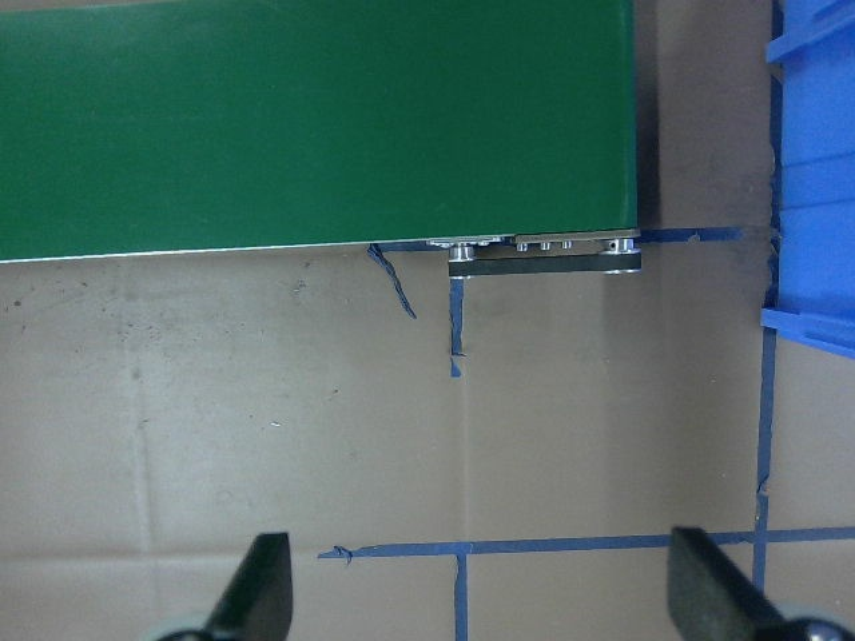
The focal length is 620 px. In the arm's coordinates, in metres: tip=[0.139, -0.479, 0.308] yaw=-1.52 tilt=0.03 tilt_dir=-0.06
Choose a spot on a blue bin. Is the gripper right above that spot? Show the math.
Blue bin: at (815, 50)
Where the gripper would land: (446, 373)
Gap right in the image ≈ 0.240 m
Gap up in the image ≈ 0.214 m
Image right, in the arm's axes = (cos(yaw), sin(yaw)) = (cos(-1.52), sin(-1.52)) = (0.051, -0.999)
Image up, in the arm's axes = (-sin(yaw), cos(yaw)) = (0.999, 0.051)
Move = gap right · image right + gap up · image up = 0.240 · (0.051, -0.999) + 0.214 · (0.999, 0.051) = (0.226, -0.229) m
Target = tip + move = (0.139, -0.479) + (0.226, -0.229) = (0.365, -0.708) m
Length of the move = √(0.226² + (-0.229)²) = 0.322 m
Lined up (within 0.02 m)? 0.322 ≥ 0.02, so no
